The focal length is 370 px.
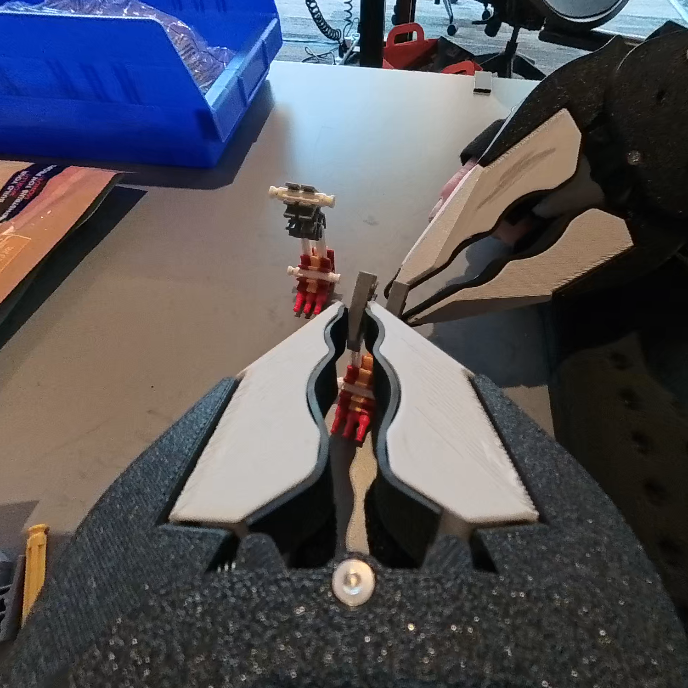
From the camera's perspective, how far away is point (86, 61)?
25.6 cm

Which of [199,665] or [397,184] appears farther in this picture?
[397,184]

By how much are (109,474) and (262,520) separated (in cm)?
15.5

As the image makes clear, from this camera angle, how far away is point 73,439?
0.627ft

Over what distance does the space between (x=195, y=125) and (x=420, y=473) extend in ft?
1.027

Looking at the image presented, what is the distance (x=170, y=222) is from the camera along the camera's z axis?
0.931ft

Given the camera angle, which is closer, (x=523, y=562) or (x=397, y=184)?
(x=523, y=562)

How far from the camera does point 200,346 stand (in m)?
0.220

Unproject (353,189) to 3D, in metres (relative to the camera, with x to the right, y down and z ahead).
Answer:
(0.008, -0.126, 0.302)

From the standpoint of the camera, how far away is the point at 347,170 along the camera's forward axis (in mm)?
317

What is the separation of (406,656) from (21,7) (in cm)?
52.2

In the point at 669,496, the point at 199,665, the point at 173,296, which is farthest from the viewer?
the point at 173,296

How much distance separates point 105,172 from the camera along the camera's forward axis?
0.915ft

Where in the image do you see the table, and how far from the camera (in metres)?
(134,358), 0.217 metres

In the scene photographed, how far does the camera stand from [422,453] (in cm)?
7.4

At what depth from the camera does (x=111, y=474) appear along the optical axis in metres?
0.181

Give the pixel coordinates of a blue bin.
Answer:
[110,96]

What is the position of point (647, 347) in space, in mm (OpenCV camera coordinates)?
(159, 2, 186)

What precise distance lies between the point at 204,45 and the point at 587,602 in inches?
18.86
